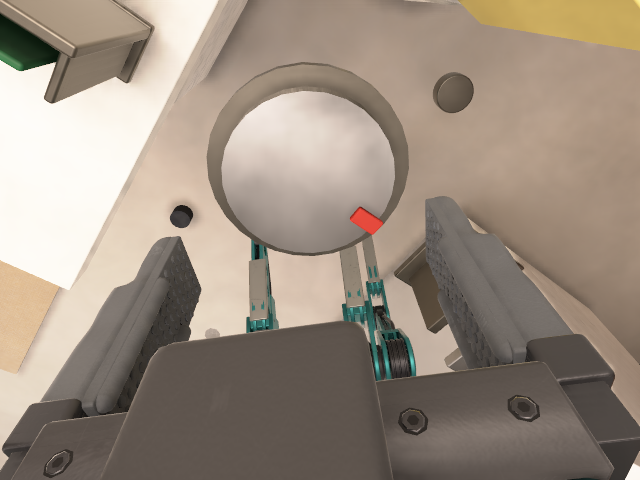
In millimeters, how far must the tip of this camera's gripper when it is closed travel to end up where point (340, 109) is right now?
181

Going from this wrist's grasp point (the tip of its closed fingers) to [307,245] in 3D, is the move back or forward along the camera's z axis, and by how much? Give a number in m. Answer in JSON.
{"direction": "forward", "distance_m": 0.213}

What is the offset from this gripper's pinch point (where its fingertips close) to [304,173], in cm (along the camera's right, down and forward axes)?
(-0.8, -5.9, 17.4)

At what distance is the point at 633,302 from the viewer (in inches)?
67.31

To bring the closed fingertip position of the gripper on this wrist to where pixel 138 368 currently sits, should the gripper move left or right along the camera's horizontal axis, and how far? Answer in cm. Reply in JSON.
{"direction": "left", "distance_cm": 4.6}

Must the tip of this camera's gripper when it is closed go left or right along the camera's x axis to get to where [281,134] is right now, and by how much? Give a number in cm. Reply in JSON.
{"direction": "left", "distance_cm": 2.5}

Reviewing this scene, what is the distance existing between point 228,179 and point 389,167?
137 mm

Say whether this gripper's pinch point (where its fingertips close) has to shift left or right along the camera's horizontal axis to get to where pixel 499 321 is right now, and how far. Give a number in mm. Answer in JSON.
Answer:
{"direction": "right", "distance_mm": 48}

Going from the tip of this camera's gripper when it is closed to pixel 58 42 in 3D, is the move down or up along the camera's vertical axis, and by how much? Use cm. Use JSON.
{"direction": "up", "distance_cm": 10.2}

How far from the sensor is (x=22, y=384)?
1874mm

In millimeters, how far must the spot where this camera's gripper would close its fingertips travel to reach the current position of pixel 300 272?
1419

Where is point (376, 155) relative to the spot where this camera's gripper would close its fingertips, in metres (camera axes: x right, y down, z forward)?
(0.052, -0.073, 0.167)

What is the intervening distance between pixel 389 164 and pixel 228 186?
0.454 feet

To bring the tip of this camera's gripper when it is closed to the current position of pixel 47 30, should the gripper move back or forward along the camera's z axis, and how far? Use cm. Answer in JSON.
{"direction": "forward", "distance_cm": 3.5}

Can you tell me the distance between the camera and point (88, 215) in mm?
382

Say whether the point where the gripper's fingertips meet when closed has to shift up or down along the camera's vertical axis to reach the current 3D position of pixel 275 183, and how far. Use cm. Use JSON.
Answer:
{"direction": "up", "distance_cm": 5.1}

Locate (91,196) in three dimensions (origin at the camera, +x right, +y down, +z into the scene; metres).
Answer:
(-0.216, -0.041, 0.371)

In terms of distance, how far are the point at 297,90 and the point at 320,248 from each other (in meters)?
0.143

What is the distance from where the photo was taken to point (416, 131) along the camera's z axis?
1.280m

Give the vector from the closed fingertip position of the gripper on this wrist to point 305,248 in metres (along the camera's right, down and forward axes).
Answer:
(-0.008, 0.005, 0.214)
